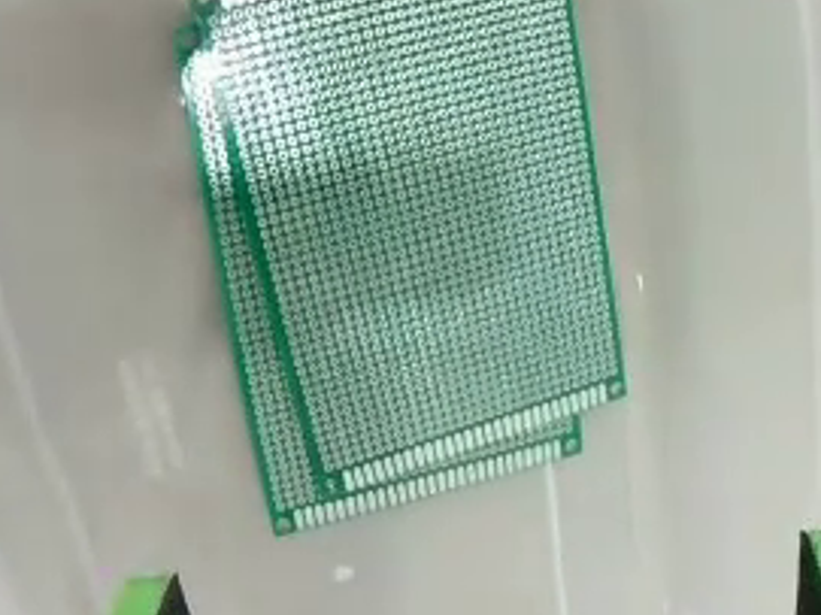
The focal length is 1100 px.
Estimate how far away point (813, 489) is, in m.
0.229
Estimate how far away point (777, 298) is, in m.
0.224
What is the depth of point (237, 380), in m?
0.239
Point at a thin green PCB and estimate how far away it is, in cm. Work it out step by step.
Location: (398, 83)
Endpoints: (250, 243), (594, 168)
Span in pixels = √((594 − 250)² + (243 − 168)²) = 352 px
Actual span ≈ 7.9 cm
Depth = focal length × actual span / span in pixels = 1100 × 7.9 / 352 = 24.7 cm
